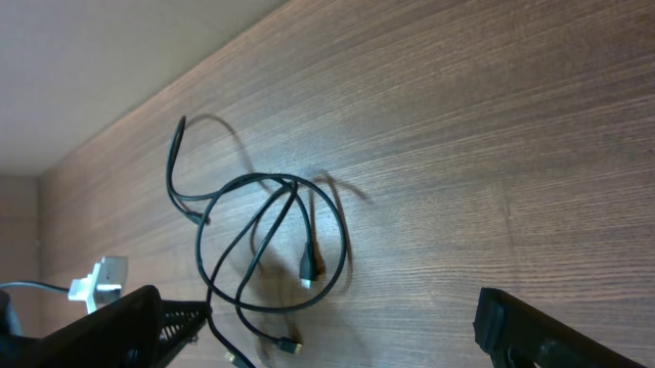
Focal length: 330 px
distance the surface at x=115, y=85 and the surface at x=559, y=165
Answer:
63.2 centimetres
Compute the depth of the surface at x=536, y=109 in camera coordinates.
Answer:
26.8 centimetres
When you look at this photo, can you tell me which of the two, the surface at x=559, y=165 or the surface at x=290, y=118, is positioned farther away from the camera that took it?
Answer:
The surface at x=290, y=118
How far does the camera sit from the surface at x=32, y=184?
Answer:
90.0 centimetres
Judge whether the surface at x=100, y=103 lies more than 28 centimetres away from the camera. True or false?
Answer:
True
